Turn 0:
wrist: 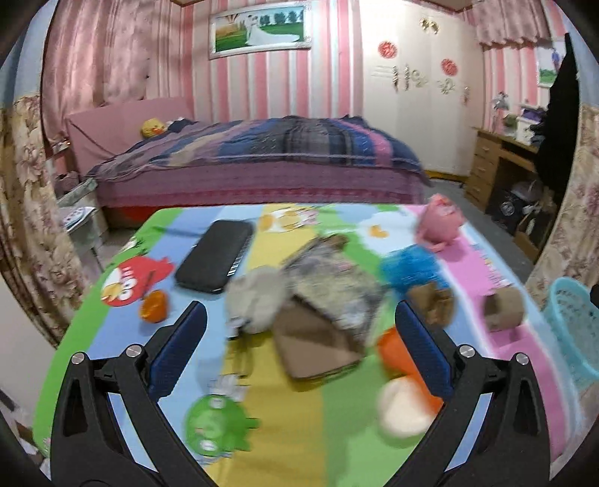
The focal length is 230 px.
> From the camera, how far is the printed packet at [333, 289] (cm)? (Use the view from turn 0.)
The distance between the camera and the printed packet at [333, 289] comes out to 24 centimetres.
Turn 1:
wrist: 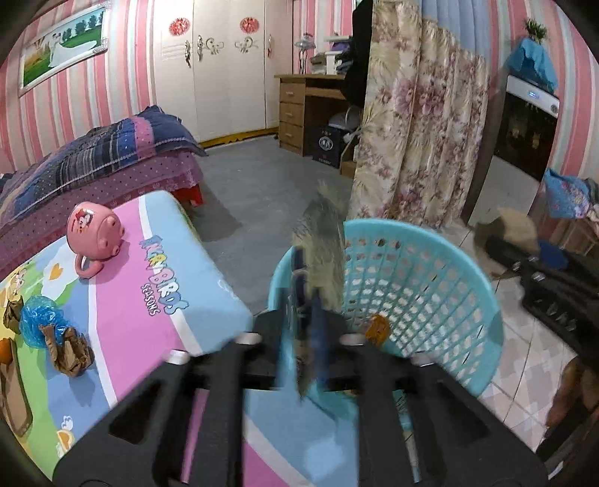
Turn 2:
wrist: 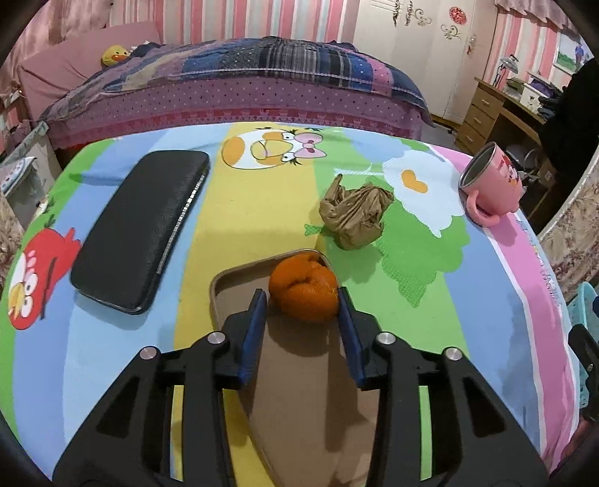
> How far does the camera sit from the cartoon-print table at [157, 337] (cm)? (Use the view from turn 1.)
From where the picture was taken, the cartoon-print table at [157, 337] is about 17 centimetres away.
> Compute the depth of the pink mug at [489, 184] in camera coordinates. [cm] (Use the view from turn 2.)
The pink mug at [489, 184] has a depth from the camera of 19 centimetres.
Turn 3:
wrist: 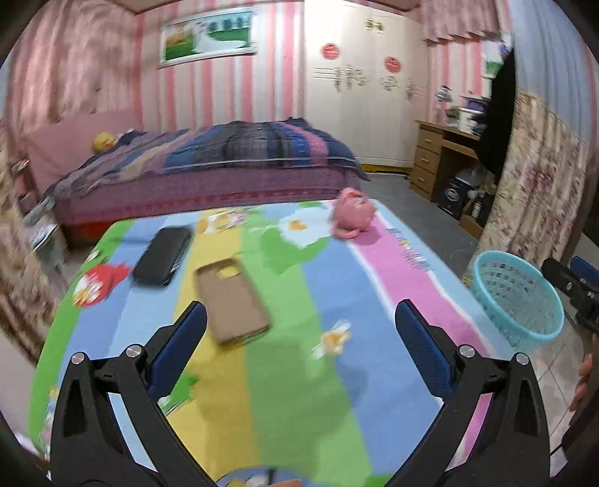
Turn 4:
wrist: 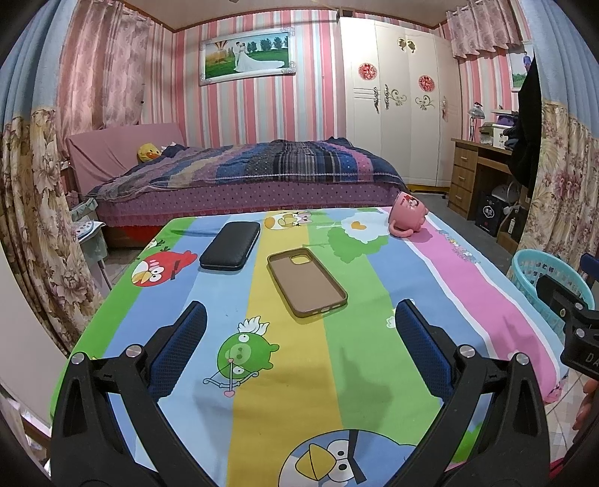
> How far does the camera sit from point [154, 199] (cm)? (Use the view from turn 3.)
The z-distance from the camera to point [154, 199] is 107 centimetres.
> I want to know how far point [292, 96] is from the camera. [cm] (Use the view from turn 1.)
The scene depth at point [292, 96] is 174 centimetres.
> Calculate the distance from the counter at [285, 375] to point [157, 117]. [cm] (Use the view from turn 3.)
Measured in 3D, the distance from the counter at [285, 375] to point [157, 117] is 343 centimetres.
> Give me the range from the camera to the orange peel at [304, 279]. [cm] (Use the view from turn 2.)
The picture puts the orange peel at [304, 279] at a depth of 11 centimetres.
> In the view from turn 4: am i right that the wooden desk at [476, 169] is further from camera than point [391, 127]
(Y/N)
N
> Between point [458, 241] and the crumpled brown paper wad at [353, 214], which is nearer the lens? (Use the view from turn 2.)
Of the crumpled brown paper wad at [353, 214] and point [458, 241], the camera is closer to the crumpled brown paper wad at [353, 214].
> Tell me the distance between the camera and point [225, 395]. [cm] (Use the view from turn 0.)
The estimated depth of point [225, 395] from the camera is 17 centimetres.
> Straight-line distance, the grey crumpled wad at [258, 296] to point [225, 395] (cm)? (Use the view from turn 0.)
In the real scene, the grey crumpled wad at [258, 296] and point [225, 395] are separated by 11 centimetres, point to point.
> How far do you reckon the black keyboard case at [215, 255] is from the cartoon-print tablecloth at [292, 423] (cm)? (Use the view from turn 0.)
A straight line from the black keyboard case at [215, 255] to the cartoon-print tablecloth at [292, 423] would be 25 centimetres long.
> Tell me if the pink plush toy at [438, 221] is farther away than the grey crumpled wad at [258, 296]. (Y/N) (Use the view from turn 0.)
Y
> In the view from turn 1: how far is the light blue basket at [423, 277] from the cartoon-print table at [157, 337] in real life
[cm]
The real-world distance between the cartoon-print table at [157, 337] and the light blue basket at [423, 277] is approximately 34 centimetres.
